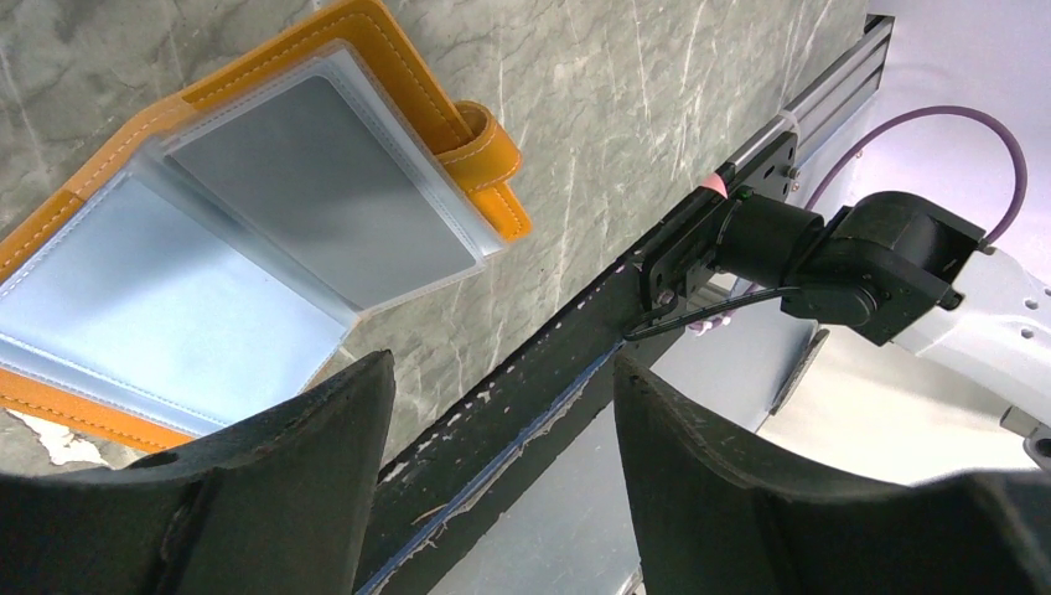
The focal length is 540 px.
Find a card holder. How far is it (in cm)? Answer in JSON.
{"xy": [294, 197], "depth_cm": 16.1}
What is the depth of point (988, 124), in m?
0.49
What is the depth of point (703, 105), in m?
0.34
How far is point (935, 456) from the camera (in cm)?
98.0
